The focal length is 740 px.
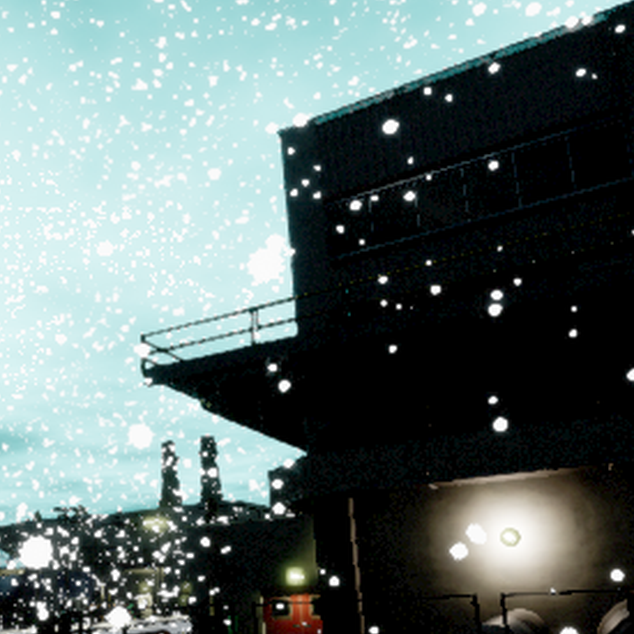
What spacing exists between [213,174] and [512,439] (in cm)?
1081

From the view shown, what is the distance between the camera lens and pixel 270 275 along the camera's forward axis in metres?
2.91

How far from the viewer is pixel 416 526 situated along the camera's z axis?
17.9m

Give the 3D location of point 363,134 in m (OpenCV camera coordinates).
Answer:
(0.97, -4.61, 21.65)

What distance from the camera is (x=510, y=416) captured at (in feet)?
59.4

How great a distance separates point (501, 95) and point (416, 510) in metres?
10.4

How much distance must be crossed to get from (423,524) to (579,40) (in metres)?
11.9

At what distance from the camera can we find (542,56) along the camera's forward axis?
20.6m

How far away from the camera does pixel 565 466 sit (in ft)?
52.8

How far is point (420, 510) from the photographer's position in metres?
18.0

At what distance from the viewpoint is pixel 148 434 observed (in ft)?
14.9

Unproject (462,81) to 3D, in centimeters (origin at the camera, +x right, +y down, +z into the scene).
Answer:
(333, -560, 2115)

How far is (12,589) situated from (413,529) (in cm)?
6205

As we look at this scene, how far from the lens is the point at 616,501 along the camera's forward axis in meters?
16.9

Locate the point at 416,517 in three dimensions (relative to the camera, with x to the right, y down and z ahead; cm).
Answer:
(229, 491, 1796)

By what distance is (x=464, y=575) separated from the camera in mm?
17226
